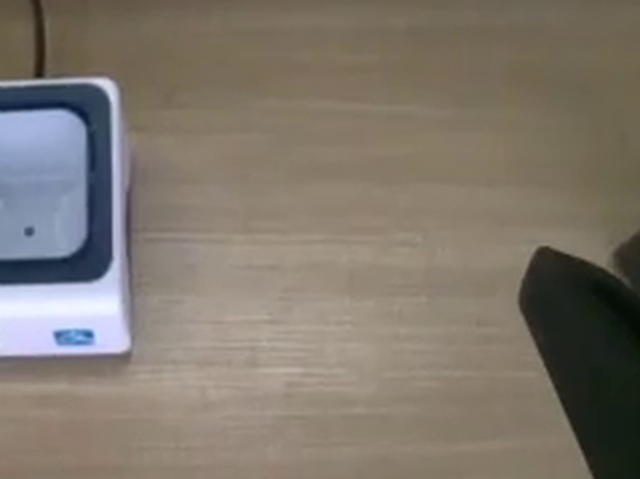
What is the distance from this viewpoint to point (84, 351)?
1.276 feet

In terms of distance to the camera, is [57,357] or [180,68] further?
[180,68]

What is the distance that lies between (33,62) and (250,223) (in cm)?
14.6

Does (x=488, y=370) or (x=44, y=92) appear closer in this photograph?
(x=44, y=92)

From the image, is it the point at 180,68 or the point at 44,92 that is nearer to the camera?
the point at 44,92

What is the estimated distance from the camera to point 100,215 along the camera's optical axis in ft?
1.194

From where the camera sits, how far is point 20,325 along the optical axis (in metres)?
0.361

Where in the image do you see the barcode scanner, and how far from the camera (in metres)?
(22, 212), 0.359 metres

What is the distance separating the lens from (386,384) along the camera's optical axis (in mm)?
421

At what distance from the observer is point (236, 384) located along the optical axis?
0.407 metres

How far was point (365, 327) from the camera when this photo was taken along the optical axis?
0.429 meters

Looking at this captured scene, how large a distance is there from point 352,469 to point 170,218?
149mm

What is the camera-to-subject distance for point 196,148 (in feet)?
1.486

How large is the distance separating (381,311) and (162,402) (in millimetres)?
114

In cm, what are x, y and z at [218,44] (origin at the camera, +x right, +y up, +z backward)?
(-5.6, 10.4, -48.0)

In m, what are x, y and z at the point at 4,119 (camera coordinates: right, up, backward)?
(-0.136, 0.054, -0.368)

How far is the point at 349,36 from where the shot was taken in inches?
19.42

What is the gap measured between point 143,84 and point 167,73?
14 mm
